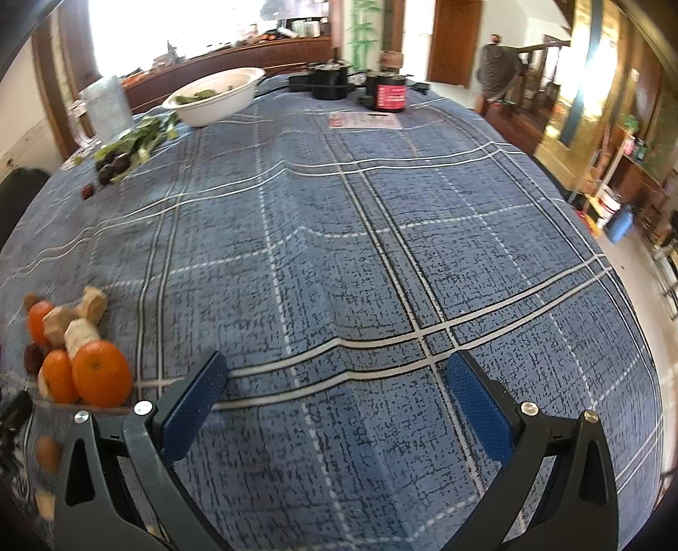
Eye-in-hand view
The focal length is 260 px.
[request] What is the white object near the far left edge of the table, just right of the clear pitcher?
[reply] A white bowl
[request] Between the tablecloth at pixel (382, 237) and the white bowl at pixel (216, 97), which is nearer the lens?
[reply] It's the tablecloth.
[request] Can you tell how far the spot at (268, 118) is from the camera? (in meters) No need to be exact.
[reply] Approximately 0.28 metres.
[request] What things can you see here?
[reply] I can see a gripper, a blue checked tablecloth, orange fruit, pale brown pieces, leafy greens, a clear pitcher, a white bowl, dark containers, a window, a door and a stair railing.
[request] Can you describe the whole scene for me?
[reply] A two-fingered gripper is held open over a table covered with a blue checked cloth in what looks like a home. Some orange fruit and pale brown pieces sit at the left, with leafy greens, a white bowl and dark containers farther back. Behind the table are a bright window, a wooden door and a staircase railing.
